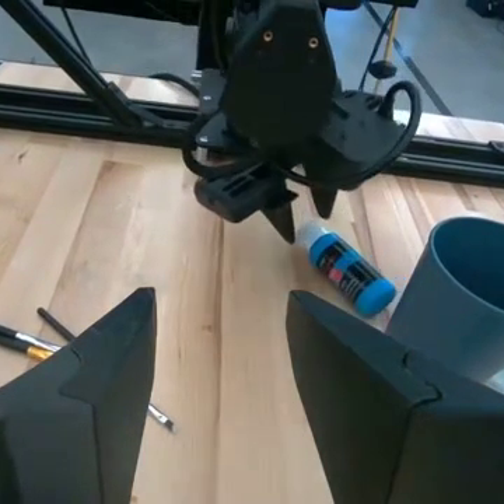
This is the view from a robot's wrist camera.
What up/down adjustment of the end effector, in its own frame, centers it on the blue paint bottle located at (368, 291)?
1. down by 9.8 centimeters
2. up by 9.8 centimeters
1.
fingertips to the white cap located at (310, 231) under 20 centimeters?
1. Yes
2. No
2.
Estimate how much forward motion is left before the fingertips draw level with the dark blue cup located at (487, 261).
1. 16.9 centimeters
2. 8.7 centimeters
1.
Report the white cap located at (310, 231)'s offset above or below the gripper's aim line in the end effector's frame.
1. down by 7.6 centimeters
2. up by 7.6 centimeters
1.
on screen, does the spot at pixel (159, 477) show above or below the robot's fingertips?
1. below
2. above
1.
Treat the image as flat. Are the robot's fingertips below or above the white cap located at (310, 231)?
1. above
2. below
2.
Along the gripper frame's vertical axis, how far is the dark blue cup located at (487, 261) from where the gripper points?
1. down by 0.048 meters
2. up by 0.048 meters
1.
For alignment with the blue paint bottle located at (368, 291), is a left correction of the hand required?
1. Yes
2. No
2.
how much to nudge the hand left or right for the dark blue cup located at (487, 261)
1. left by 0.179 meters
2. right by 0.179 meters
2.
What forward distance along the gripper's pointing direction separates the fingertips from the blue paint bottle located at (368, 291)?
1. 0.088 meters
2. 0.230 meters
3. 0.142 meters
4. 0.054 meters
2.
